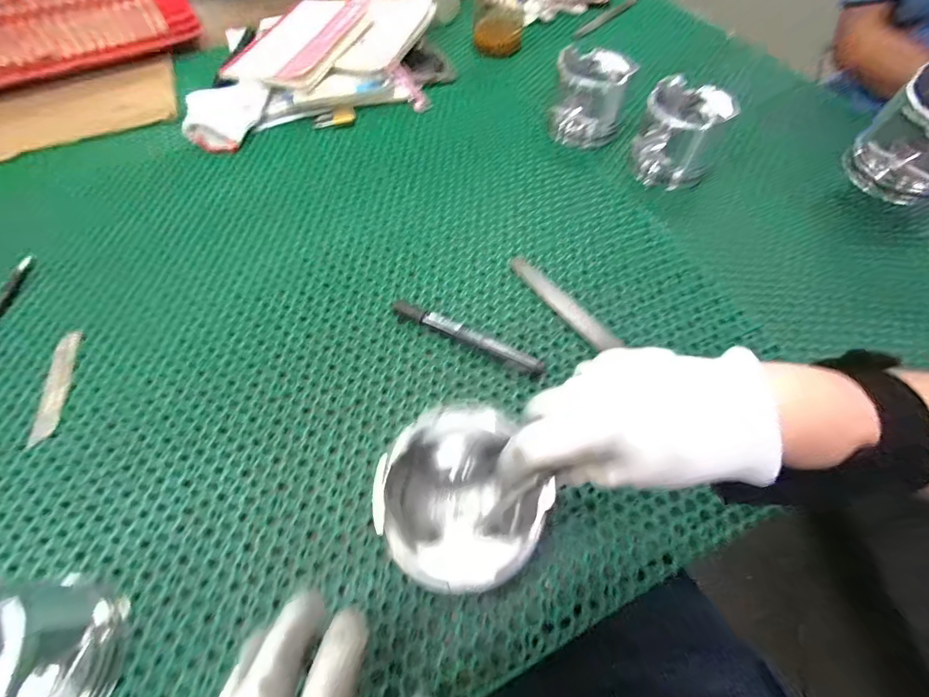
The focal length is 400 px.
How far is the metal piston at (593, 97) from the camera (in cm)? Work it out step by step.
Edges: (599, 48), (584, 149)
Actual span ≈ 13.1 cm
Span in pixels = √((599 - 584)² + (149 - 48)²) = 102 px
Depth = focal length × actual span / span in pixels = 400 × 13.1 / 102 = 51.4 cm
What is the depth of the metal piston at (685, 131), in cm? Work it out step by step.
Edges: (706, 84), (646, 186)
Actual span ≈ 13.9 cm
Span in pixels = √((706 - 646)² + (186 - 84)²) = 118 px
Depth = focal length × actual span / span in pixels = 400 × 13.9 / 118 = 47.1 cm
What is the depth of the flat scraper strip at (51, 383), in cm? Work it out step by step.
Edges: (75, 330), (40, 443)
Actual span ≈ 10.0 cm
Span in pixels = √((75 - 40)² + (443 - 330)²) = 118 px
Depth = focal length × actual span / span in pixels = 400 × 10.0 / 118 = 33.9 cm
